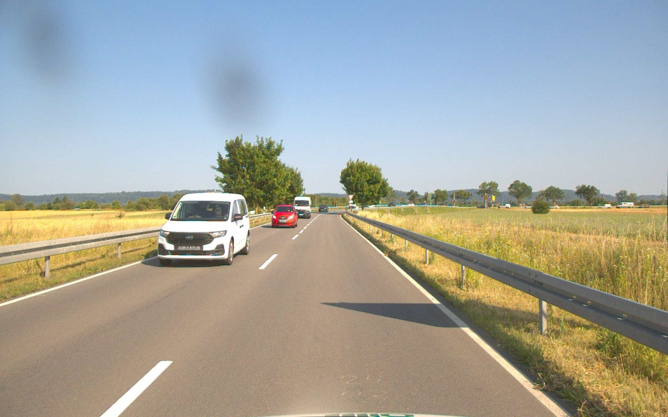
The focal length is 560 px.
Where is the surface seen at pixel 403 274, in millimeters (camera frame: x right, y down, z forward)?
(1435, 1486, 12574)

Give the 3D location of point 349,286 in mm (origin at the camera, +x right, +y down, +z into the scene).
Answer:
(200, 1487, 10759)

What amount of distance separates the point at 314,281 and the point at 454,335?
16.3ft

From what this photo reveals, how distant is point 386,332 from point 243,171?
6248cm

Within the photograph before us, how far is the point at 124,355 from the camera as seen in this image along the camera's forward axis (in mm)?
5796

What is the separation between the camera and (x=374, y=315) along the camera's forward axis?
8065mm

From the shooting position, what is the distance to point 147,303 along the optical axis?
8.72 metres

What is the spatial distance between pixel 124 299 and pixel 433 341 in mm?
5342

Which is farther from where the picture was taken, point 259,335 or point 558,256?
point 558,256

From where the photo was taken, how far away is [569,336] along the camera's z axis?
635cm

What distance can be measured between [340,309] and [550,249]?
609 centimetres

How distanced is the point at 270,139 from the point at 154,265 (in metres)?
57.5

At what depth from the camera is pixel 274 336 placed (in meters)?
6.60

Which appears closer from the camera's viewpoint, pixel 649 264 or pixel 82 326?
pixel 82 326

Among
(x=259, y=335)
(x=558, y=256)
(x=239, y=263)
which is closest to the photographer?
(x=259, y=335)

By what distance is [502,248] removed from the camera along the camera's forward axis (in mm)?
16281

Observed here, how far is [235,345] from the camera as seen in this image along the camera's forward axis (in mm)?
6229

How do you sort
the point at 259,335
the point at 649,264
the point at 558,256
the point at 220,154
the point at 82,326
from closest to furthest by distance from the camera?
the point at 259,335 → the point at 82,326 → the point at 649,264 → the point at 558,256 → the point at 220,154

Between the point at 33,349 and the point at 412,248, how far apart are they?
612 inches

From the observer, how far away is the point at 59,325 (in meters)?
7.21

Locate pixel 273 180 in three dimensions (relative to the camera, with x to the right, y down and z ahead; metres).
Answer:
(-8.05, -2.88, 68.23)

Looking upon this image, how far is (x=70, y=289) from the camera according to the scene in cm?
1015

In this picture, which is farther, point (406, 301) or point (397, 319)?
point (406, 301)
